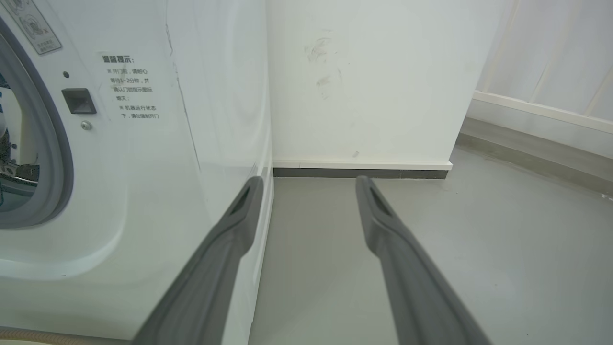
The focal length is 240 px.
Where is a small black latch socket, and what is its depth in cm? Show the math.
Position in the image: (77, 97)
Opposite edges: (74, 88), (83, 113)
Apparent size = √((83 - 74)² + (113 - 88)²) = 27 px
Actual size ≈ 2.1 cm
Depth = focal length × actual size / apparent size = 240 × 2.1 / 27 = 18.7 cm
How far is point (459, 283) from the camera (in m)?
0.58
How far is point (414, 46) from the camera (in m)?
0.70
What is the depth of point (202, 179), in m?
0.22
